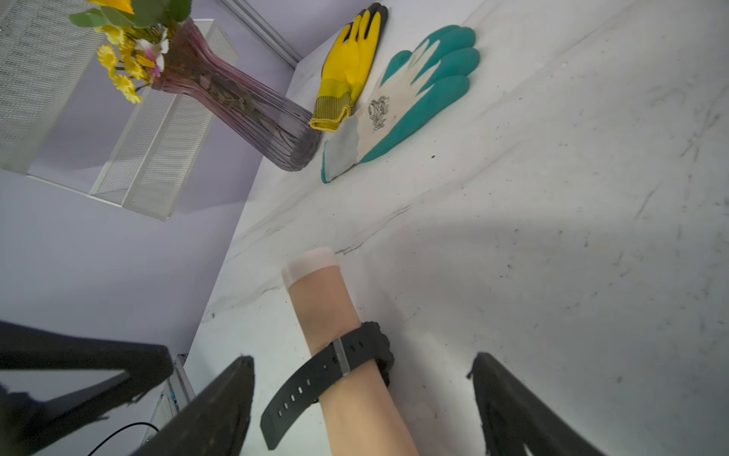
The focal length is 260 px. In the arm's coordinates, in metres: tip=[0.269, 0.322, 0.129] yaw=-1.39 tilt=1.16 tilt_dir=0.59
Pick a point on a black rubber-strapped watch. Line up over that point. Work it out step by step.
Black rubber-strapped watch: at (363, 345)
Where the gripper would land: (478, 377)
Offset right in the image ~ -0.057 m
Offset up in the image ~ 0.017 m
Image right, in the arm's axes = (cos(yaw), sin(yaw)) = (cos(-1.39), sin(-1.39)) = (0.180, -0.984)
Image up, in the arm's axes = (-sin(yaw), cos(yaw)) = (0.984, 0.180)
Move = offset right * image right + offset up * image up = -0.057 * (0.180, -0.984) + 0.017 * (0.984, 0.180) = (0.006, 0.059) m
Target = tip + move = (0.269, 0.322) + (0.006, 0.059) = (0.275, 0.381) m
Length of the move = sqrt(0.006**2 + 0.059**2) = 0.059 m
Lined up to begin with (within 0.02 m)? 0.059 >= 0.02, so no
